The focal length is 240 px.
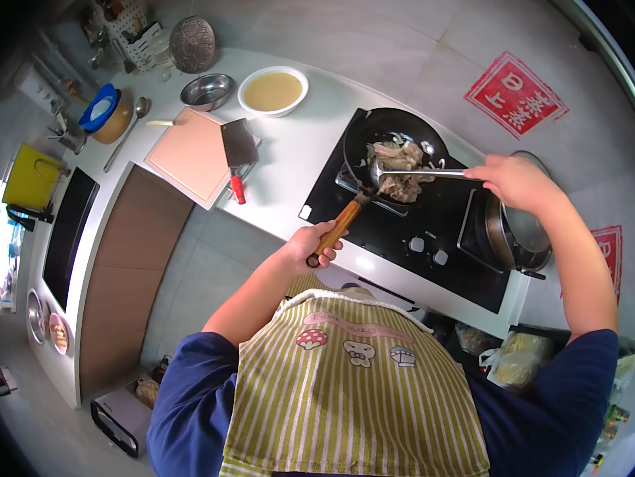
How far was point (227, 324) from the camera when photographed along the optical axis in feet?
1.19

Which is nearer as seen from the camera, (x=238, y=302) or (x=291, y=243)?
(x=238, y=302)

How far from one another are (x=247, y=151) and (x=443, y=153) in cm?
57.4

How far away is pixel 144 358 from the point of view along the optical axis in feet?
4.04

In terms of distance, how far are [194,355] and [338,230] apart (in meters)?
0.35

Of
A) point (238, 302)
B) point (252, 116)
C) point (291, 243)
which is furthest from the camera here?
point (252, 116)

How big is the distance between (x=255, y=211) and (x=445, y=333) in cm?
119.6

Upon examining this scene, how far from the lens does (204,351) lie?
309 mm

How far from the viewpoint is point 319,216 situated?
2.357 feet

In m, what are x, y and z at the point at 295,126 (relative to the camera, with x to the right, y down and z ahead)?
(-0.076, -0.366, 0.737)

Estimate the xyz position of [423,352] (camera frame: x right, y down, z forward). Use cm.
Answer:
(13.9, 15.1, 27.5)

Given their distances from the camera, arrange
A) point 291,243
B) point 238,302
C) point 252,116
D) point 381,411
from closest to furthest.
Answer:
point 381,411, point 238,302, point 291,243, point 252,116

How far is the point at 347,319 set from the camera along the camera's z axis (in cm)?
34.5

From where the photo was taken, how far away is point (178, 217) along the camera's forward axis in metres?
1.39

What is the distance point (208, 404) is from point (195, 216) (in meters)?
1.49

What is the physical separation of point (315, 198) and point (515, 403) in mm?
665

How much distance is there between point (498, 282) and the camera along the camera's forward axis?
0.67 meters

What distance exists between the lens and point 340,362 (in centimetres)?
24.4

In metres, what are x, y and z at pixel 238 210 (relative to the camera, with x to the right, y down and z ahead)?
(-0.234, -0.085, 0.693)

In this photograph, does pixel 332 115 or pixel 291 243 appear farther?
pixel 332 115

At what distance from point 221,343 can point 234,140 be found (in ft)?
1.94

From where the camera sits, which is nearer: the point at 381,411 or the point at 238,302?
the point at 381,411

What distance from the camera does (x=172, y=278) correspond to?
139.3cm
